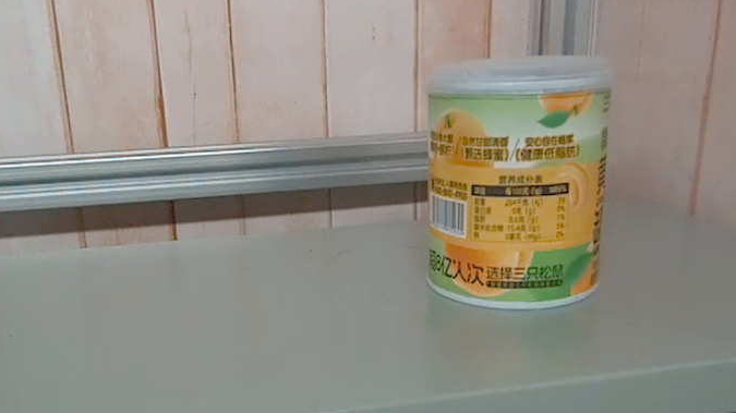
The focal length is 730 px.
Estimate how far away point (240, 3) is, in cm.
50.9
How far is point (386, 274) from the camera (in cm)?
34.0
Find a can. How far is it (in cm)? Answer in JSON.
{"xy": [517, 113], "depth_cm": 27.3}
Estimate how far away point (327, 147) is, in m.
0.52
